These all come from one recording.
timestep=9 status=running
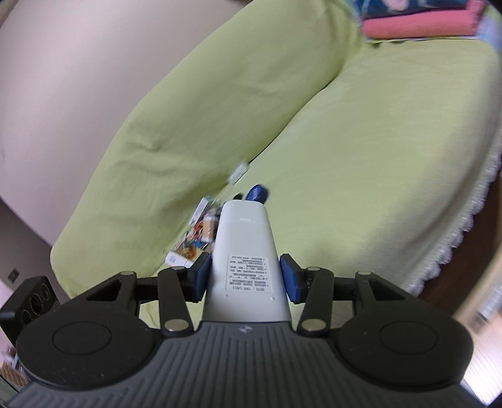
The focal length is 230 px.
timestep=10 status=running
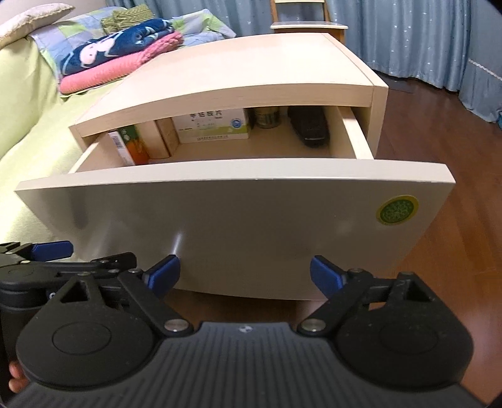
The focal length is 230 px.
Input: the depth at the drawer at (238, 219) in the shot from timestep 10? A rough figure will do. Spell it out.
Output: five inches
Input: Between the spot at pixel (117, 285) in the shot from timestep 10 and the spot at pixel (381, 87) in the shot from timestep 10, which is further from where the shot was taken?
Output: the spot at pixel (381, 87) in the shot from timestep 10
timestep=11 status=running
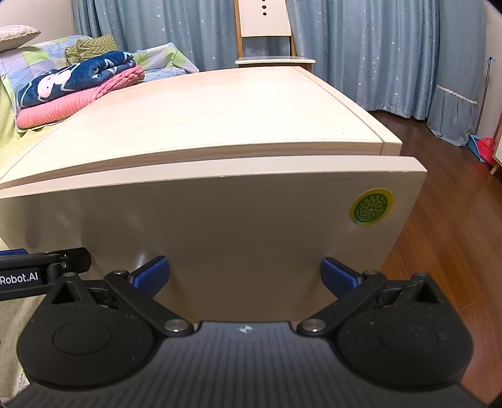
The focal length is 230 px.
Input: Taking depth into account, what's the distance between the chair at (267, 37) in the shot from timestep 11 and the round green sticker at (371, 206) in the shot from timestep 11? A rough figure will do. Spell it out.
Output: sixty-two inches
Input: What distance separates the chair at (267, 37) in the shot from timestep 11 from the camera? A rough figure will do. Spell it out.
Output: forty-nine inches
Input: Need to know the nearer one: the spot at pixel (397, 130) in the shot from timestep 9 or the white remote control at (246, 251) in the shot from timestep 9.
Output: the white remote control at (246, 251) in the shot from timestep 9
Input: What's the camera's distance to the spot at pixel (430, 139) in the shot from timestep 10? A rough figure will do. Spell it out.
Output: thirty-three inches
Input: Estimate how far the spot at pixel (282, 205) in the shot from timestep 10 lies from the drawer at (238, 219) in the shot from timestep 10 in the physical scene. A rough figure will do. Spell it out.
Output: one inch
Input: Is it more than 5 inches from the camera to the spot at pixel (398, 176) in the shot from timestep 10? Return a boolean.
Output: false
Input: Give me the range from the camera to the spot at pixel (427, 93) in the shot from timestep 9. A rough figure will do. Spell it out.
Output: fourteen inches
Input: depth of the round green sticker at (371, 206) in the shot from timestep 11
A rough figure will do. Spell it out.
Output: four inches
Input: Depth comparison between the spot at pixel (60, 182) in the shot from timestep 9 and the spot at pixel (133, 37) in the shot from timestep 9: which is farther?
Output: the spot at pixel (60, 182) in the shot from timestep 9
